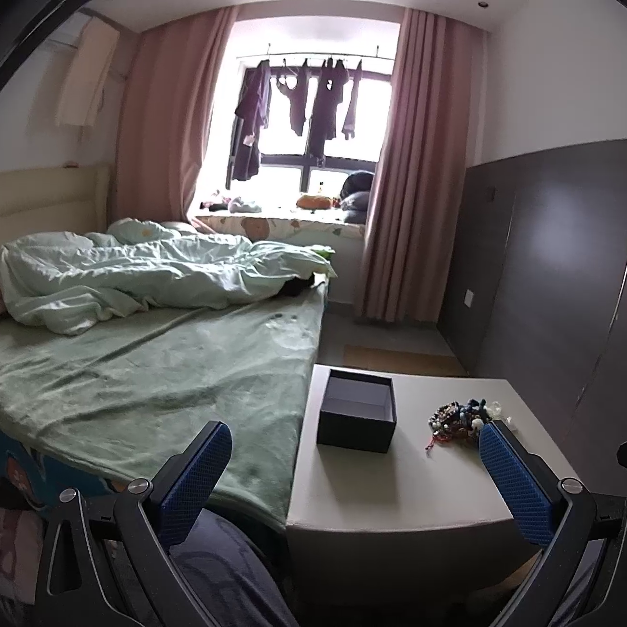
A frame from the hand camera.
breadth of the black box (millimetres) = 101
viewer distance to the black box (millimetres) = 370
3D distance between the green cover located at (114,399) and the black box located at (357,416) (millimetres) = 402
